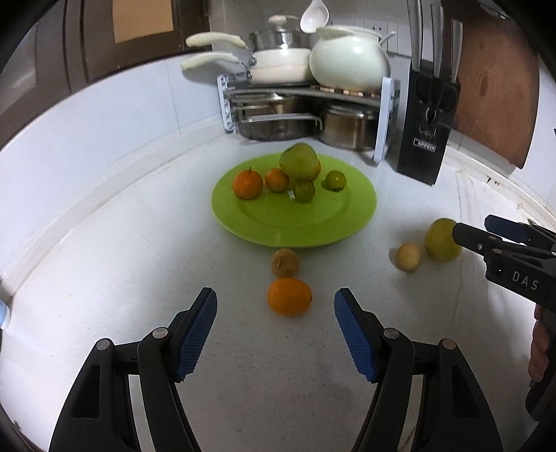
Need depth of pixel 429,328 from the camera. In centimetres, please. 14.6 cm
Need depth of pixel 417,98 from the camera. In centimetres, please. 23.0 cm
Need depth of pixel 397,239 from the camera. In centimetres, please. 22.6 cm
